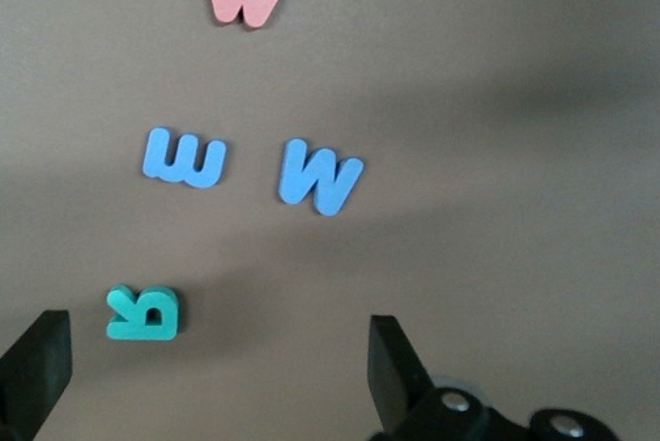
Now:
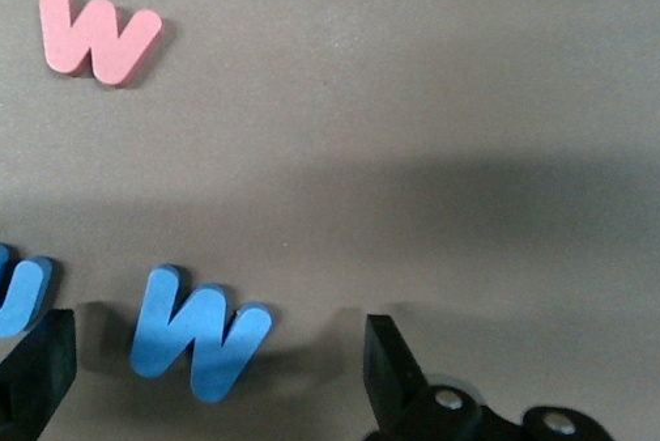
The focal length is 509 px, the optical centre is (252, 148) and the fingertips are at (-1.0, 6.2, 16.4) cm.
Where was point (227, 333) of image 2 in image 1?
[337, 174]
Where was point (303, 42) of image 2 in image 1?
out of view
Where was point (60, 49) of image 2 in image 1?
[223, 6]
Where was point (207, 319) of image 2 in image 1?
[324, 168]
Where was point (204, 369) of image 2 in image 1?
[325, 196]
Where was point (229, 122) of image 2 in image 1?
[327, 45]
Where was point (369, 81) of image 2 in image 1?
[413, 12]
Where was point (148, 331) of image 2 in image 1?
[290, 177]
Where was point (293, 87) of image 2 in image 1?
[365, 19]
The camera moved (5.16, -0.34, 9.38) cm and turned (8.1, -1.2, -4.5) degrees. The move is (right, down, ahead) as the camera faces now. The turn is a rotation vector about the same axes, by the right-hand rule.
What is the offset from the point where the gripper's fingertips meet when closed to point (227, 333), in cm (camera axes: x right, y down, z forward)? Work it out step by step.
Same point in image 1: (337, 174)
Lens distortion: small
With the camera's turn undone = (337, 174) rotated by (-8.1, 1.2, 4.5) degrees = (344, 255)
Parallax in x = 344 - 227 = 117 px
Pixels from centre = 344 - 252 = 92 px
Depth = (focal length * move right - pixels from centre * move ahead) / parallax = (509 * 5.16 - 92 * 9.38) / 117 = (2626.44 - 862.96) / 117 = 1763.48 / 117 = 15.1 cm
Right of the camera = (x - centre x) * depth / focal length = (227 - 252) * 15.1 / 509 = -0.7 cm
Down from the camera = (y - centre y) * depth / focal length = (333 - 148) * 15.1 / 509 = 5.5 cm
Offset = (right, down, depth) - fingertips = (-0.7, 5.5, 15.1) - (-1.0, 6.2, 16.4) = (0.3, -0.7, -1.3) cm
If I closed now, would that point be between the fingertips? yes
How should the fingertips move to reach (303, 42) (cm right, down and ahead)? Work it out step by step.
Same point in image 1: out of view, so can't triangulate
Depth ~ 16.0 cm
Right of the camera = (x - centre x) * depth / focal length = (303 - 252) * 16.0 / 509 = 1.6 cm
Down from the camera = (y - centre y) * depth / focal length = (42 - 148) * 16.0 / 509 = -3.3 cm
Offset = (right, down, depth) - fingertips = (1.6, -3.3, 16.0) - (-1.0, 6.2, 16.4) = (2.6, -9.5, -0.4) cm
If I closed now, would that point be between the fingertips? no
